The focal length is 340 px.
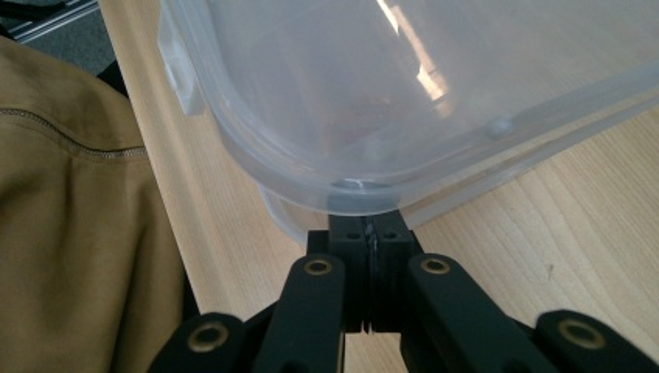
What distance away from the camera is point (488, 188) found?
0.23 metres

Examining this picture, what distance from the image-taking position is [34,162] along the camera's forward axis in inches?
9.37

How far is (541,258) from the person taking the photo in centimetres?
21.0

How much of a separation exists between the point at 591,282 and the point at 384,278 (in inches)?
7.67

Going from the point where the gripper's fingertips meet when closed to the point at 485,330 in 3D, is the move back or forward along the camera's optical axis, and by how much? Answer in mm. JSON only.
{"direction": "back", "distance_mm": 60}

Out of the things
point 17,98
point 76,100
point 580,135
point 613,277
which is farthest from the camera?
point 76,100

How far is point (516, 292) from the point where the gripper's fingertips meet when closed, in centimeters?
15.5

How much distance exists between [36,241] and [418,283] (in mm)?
270

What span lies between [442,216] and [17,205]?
0.28 metres

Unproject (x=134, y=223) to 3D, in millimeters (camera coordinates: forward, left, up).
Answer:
(278, 161, -30)

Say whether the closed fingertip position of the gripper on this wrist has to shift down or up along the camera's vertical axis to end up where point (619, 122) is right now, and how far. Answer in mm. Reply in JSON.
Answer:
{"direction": "up", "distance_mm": 50}

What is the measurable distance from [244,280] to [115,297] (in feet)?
0.36

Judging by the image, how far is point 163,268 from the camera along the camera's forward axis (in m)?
0.28

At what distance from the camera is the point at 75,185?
0.27 metres

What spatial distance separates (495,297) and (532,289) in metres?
0.02

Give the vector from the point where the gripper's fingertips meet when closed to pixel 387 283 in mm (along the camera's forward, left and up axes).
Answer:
(-32, -5, -16)

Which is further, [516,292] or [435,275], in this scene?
[516,292]

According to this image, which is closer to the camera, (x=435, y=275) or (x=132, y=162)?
(x=435, y=275)

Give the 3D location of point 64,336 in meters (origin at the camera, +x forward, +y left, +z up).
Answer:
(0.228, 0.180, -0.102)

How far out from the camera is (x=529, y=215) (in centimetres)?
21.8

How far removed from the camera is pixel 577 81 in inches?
9.23

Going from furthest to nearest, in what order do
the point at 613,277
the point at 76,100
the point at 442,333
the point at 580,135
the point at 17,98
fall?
the point at 76,100 > the point at 17,98 > the point at 580,135 > the point at 613,277 > the point at 442,333

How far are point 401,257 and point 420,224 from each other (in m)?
0.15

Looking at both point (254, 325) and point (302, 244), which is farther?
point (302, 244)

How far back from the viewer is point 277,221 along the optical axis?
0.774ft

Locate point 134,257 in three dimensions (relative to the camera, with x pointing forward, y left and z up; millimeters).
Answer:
(273, 158, -58)

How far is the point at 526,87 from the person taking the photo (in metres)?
0.23
